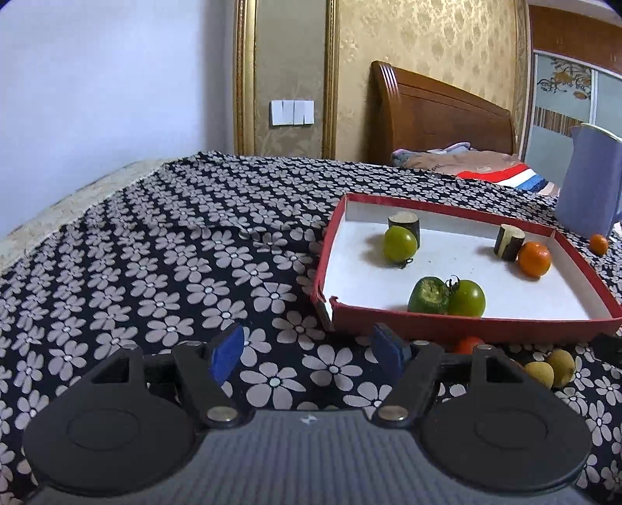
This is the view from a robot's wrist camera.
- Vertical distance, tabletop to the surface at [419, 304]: 21 mm
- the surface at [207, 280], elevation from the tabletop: 0 mm
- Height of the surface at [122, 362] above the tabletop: 81 mm
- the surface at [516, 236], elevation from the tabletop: 36 mm
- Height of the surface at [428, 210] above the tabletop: 30 mm
